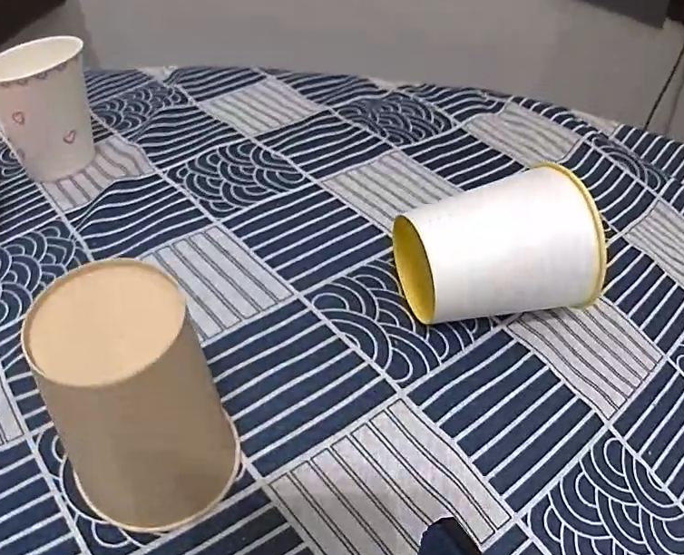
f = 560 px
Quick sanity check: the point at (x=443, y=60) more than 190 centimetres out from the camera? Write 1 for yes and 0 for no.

0

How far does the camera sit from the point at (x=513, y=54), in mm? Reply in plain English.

From the lens, the point at (x=513, y=54) is about 958 millimetres away.

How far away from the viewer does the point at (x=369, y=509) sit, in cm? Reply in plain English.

Relative to the camera, the point at (x=369, y=509) sits at a depth of 20.2 centimetres.

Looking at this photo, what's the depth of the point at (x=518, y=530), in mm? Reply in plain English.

The point at (x=518, y=530) sits 200 millimetres from the camera.

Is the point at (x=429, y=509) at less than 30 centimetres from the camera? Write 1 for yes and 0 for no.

1

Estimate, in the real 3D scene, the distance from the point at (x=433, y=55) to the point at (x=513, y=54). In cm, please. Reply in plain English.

As the crow flies, the point at (x=433, y=55) to the point at (x=513, y=54) is 15.2 centimetres.

